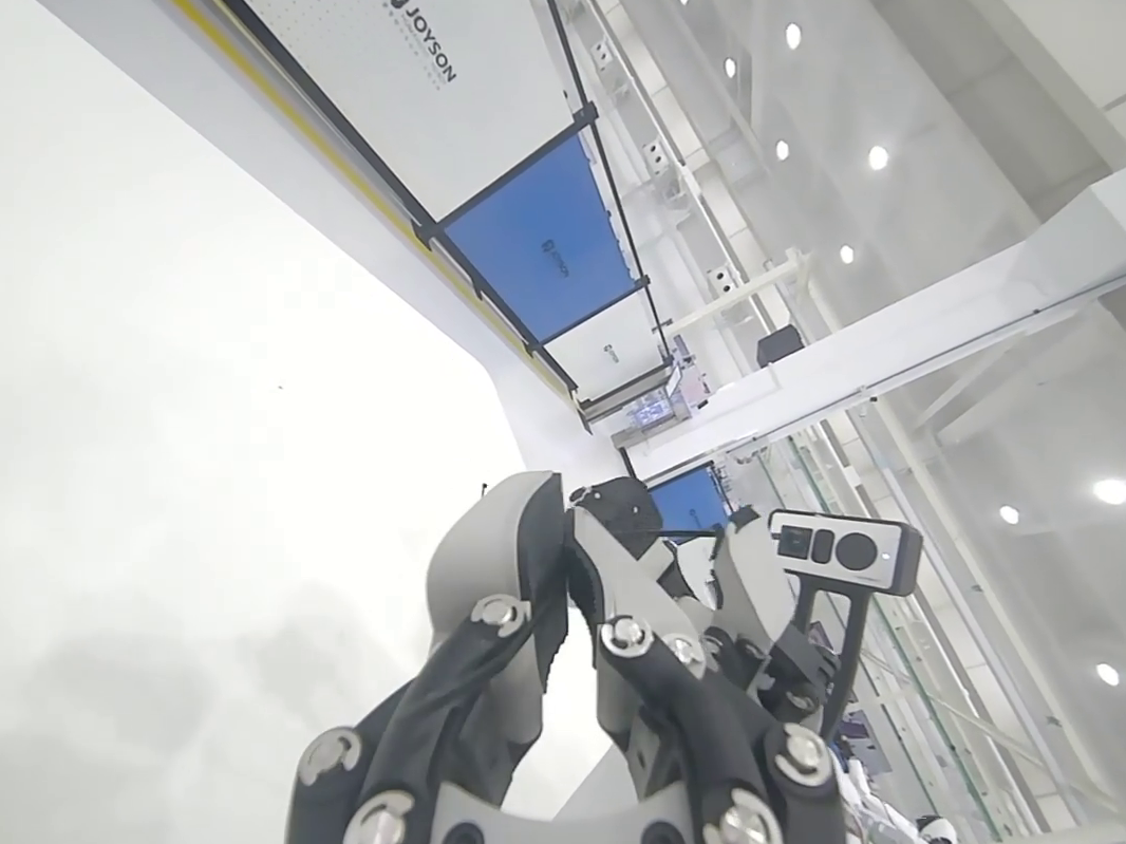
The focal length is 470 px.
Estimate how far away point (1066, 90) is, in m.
2.54
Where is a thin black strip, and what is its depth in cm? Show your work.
Pixel: (583, 118)
Edges: (444, 228), (595, 109)
Size in pixels = √((595 − 444)² + (228 − 109)²) = 192 px
True size ≈ 70.2 cm
Depth = focal length × true size ÷ size in pixels = 470 × 70.2 ÷ 192 = 171.8 cm
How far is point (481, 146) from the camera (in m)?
1.68
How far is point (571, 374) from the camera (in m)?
3.04
